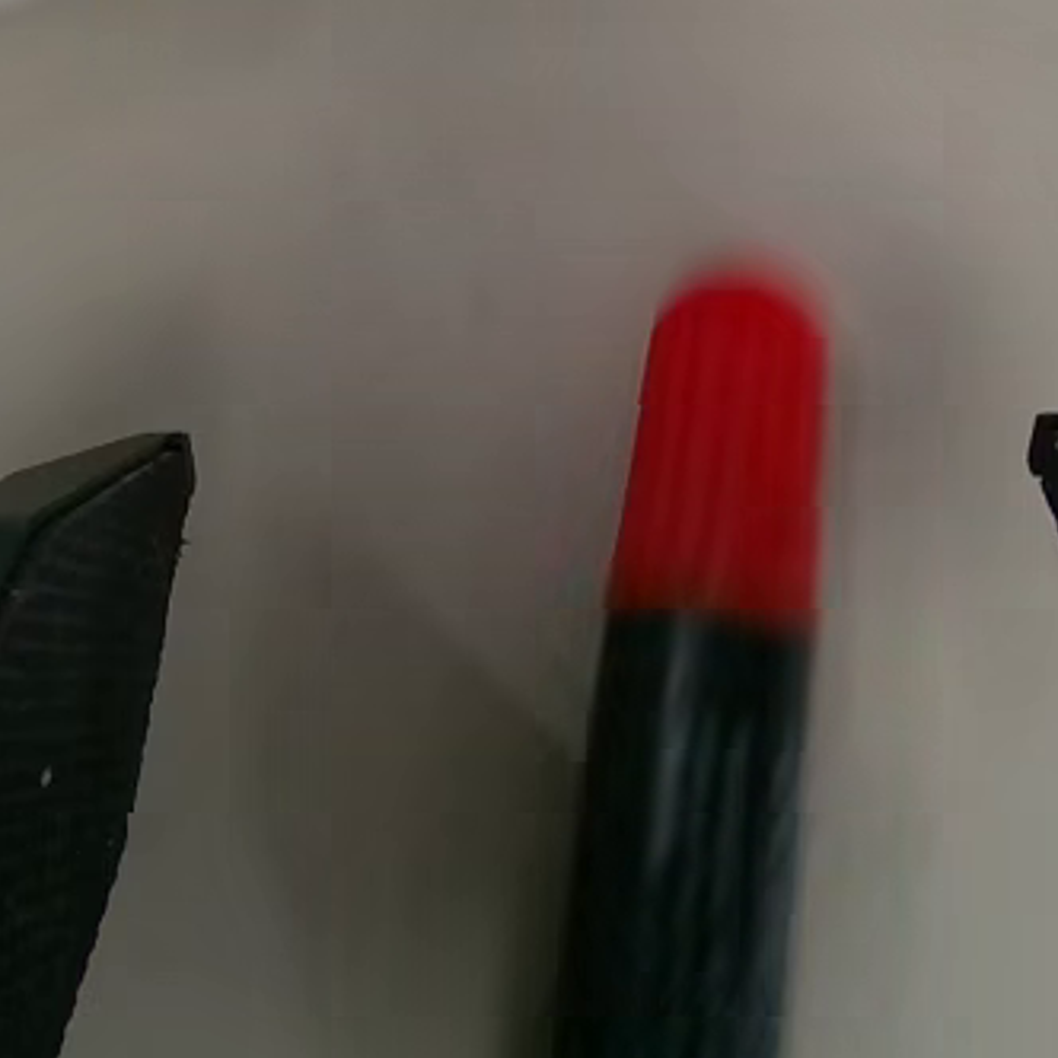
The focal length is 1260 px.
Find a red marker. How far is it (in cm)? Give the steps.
Location: (702, 705)
Endpoints: (594, 689), (806, 710)
Apparent size = √((806 - 594)² + (710 - 689)²) = 213 px
Actual size ≈ 1.7 cm
Depth = focal length · actual size / apparent size = 1260 · 1.7 / 213 = 10.1 cm
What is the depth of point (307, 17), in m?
0.122
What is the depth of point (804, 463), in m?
0.108
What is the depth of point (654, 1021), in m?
0.091
